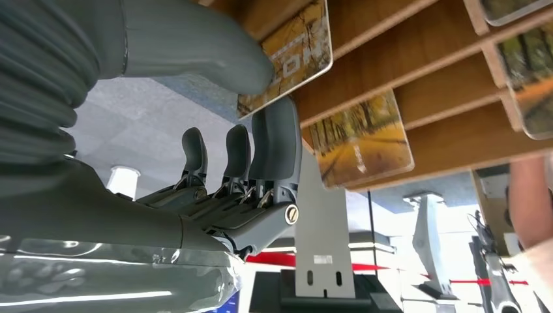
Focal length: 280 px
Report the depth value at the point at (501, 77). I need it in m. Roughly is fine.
0.11 meters
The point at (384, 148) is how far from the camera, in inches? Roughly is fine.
6 inches
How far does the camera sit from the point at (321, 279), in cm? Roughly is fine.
97 centimeters
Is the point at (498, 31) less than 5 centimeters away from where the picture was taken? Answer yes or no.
no
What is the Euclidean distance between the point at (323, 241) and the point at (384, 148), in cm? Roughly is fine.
94 centimeters
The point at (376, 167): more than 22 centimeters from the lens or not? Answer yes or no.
no
